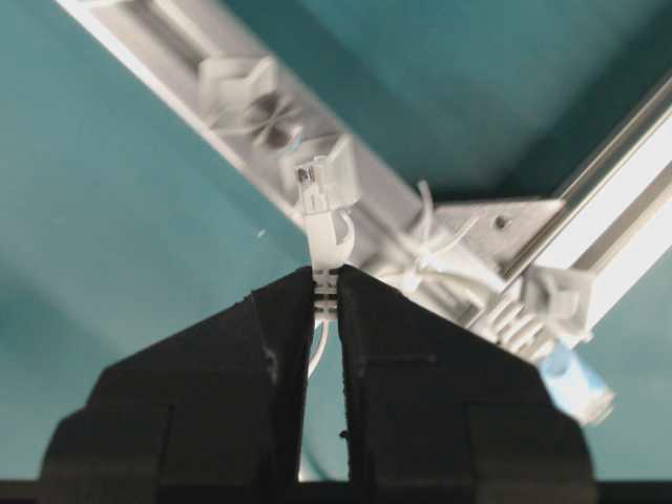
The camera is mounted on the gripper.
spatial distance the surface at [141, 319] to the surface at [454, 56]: 140mm
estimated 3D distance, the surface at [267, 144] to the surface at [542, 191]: 101mm
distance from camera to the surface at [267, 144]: 195mm
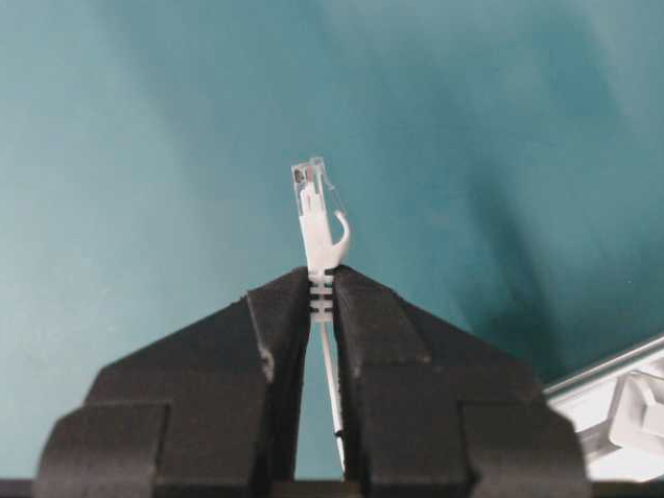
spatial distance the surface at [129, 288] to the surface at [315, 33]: 111mm
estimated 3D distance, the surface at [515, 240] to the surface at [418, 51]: 73mm
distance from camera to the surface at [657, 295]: 210mm
